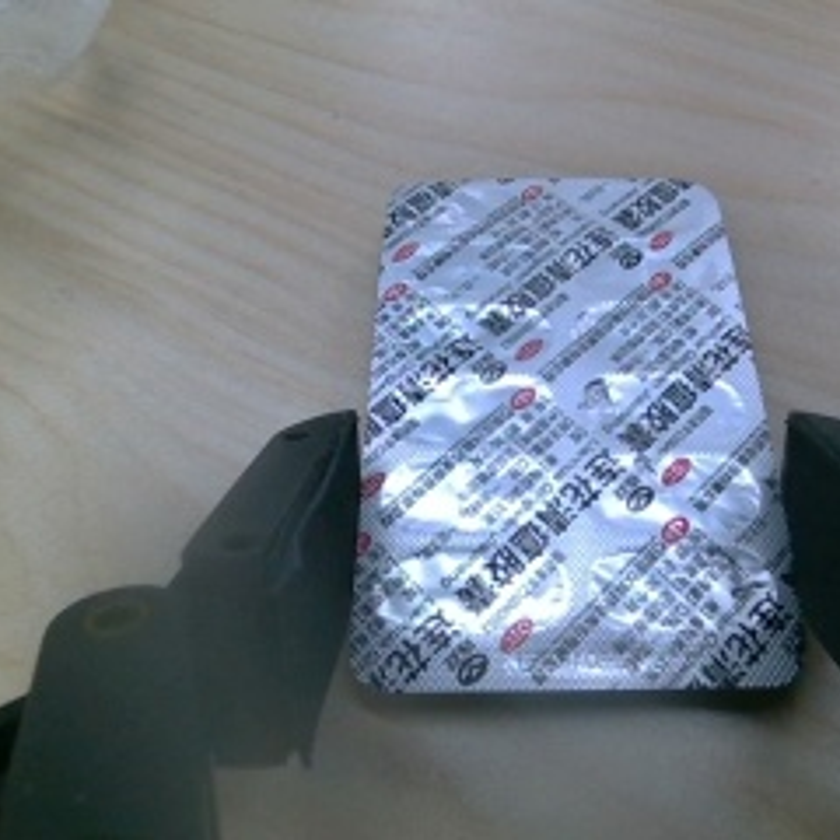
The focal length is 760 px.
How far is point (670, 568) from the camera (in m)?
0.08
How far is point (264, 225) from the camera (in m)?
0.14
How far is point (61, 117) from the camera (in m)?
0.16
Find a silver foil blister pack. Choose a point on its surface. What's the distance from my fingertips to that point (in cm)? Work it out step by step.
Where the fingertips would meet: at (562, 463), depth ≈ 11.2 cm
Silver foil blister pack: at (572, 547), depth ≈ 8.4 cm
Forward = object depth - fingertip depth = 8.4 - 11.2 = -2.8 cm
Right of the fingertips ≈ -0.1 cm
Down from the fingertips ≈ 0.8 cm
Straight-line distance = √(forward² + right² + down²) = √((-2.8)² + (-0.1)² + 0.8²) = 2.9 cm
